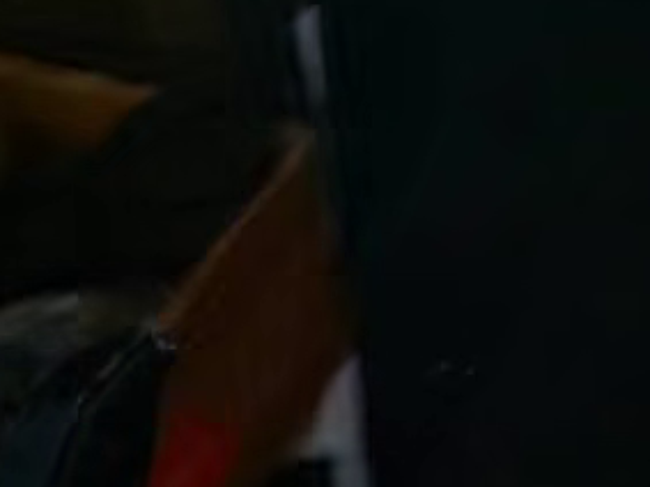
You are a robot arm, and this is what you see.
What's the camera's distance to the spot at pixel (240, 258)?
18.4 in.
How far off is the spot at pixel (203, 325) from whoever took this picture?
18.0 in.
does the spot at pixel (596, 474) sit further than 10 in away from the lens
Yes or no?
Yes.
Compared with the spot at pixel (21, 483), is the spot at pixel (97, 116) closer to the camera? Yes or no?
No.
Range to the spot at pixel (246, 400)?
20.0 in.
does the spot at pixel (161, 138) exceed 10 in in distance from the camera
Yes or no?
Yes.
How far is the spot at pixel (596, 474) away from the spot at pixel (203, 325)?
22.7 in.
